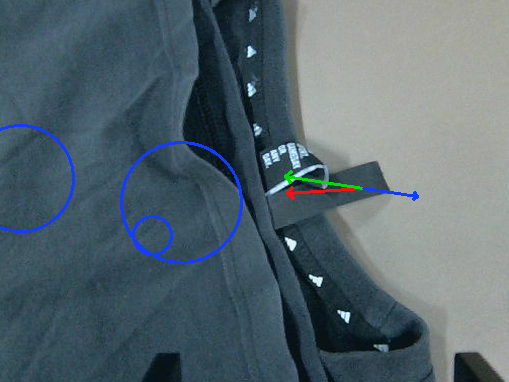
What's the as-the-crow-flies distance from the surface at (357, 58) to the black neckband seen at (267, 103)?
~4.7 centimeters
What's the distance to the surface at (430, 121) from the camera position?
~19.9 centimeters
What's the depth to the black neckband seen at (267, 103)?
~21.7 centimeters
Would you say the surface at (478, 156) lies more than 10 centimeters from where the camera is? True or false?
True
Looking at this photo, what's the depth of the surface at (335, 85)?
~21.6 centimeters
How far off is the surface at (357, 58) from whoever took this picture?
~21.6 centimeters
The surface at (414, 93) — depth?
~20.4 centimeters
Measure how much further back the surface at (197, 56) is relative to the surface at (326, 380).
~2.9 centimeters
